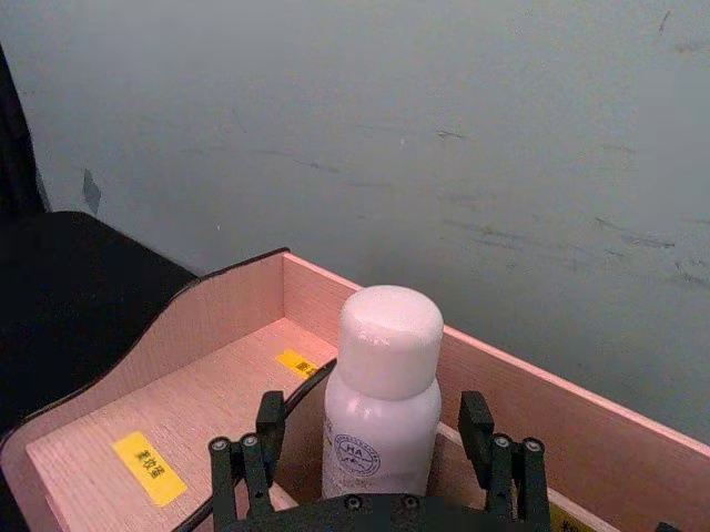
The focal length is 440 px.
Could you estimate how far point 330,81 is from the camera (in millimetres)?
339

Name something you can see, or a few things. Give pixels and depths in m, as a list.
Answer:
- upright facial cleanser [383,366]: 0.140 m

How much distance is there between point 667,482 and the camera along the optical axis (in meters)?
0.18

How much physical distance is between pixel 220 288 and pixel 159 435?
9.3 cm

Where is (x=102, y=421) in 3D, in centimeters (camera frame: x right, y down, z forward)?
(-13.5, 8.4, 23.4)

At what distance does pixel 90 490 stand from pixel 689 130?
0.34 meters

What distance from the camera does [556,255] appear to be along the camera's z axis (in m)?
0.28

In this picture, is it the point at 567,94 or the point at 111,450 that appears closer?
the point at 111,450

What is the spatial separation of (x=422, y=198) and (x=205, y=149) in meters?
0.27

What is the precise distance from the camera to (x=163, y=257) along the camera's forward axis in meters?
0.60

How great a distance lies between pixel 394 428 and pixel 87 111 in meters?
0.67

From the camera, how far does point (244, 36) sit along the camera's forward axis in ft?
1.24

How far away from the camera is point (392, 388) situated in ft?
0.47

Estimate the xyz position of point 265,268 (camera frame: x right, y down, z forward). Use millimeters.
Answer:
(-60, 2, 304)

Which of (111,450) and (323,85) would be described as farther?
(323,85)

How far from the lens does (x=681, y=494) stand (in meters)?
0.18

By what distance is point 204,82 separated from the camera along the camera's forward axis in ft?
1.42

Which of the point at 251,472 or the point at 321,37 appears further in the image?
the point at 321,37
